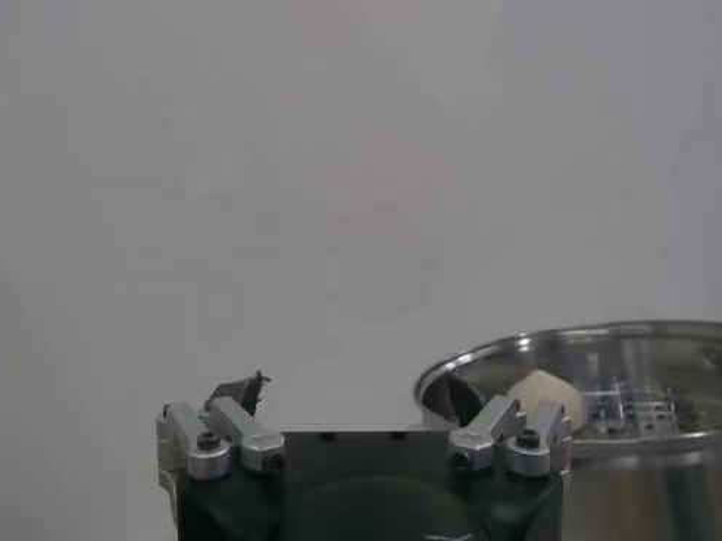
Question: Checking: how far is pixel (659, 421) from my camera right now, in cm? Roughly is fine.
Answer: 45 centimeters

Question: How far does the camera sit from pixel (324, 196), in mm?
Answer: 683 millimeters

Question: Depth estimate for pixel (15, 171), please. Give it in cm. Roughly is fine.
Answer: 60 centimeters

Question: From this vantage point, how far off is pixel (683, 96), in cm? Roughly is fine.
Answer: 76 centimeters

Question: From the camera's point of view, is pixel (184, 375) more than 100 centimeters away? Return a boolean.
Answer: false

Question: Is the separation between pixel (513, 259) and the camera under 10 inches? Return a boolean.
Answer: false

